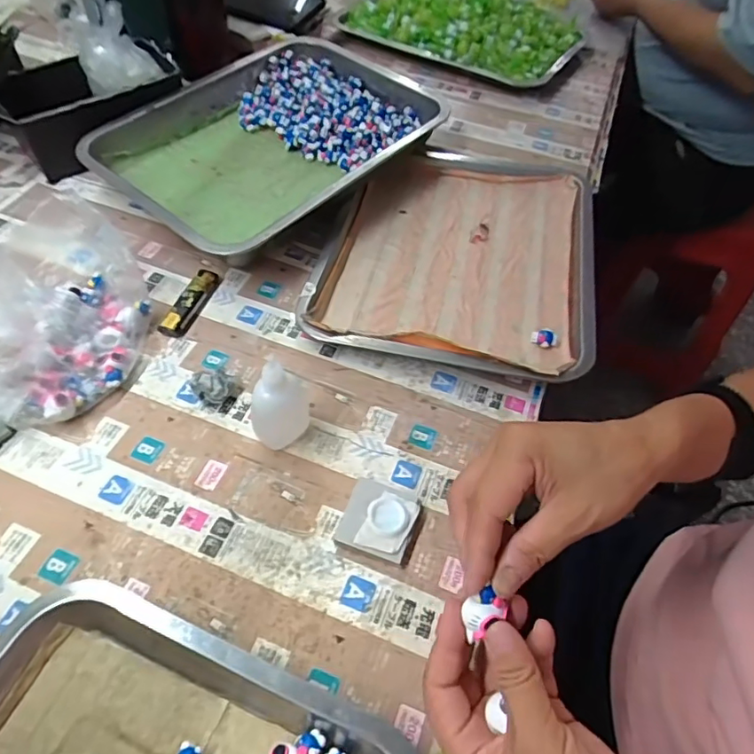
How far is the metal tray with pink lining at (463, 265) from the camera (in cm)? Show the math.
Endpoints: (298, 295), (594, 295)
Real size ≈ 30.5 cm
Size in the image = 594 - 298 = 296 px
Focal length ≈ 530 px
Distance = focal length · real size / size in the image = 530 · 30.5 / 296 = 54.6 cm
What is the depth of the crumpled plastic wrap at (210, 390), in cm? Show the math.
Endpoints: (189, 384), (236, 384)
Real size ≈ 3.8 cm
Size in the image = 236 - 189 = 47 px
Distance = focal length · real size / size in the image = 530 · 3.8 / 47 = 42.9 cm
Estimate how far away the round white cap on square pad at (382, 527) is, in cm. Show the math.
Endpoints: (344, 510), (413, 534)
Real size ≈ 5.2 cm
Size in the image = √((413 - 344)² + (534 - 510)²) = 73 px
Distance = focal length · real size / size in the image = 530 · 5.2 / 73 = 37.8 cm
